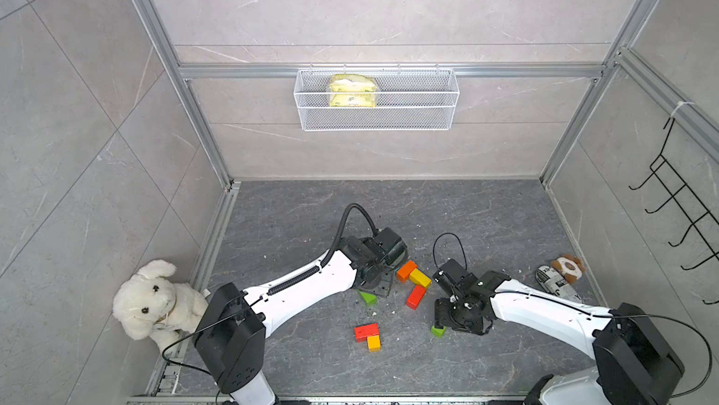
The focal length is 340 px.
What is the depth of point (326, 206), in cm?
115.5
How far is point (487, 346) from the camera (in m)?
0.856
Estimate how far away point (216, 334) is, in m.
0.474
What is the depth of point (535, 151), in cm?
118.5
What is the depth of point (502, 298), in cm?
58.5
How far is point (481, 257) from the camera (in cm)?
102.5
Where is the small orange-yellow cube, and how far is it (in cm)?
(374, 343), 83.6 cm
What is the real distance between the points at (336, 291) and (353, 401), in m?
0.374
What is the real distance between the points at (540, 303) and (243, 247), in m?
0.843
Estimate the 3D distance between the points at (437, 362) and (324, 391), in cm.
28.3
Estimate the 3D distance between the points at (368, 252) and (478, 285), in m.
0.222
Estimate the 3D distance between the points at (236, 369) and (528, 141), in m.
1.107
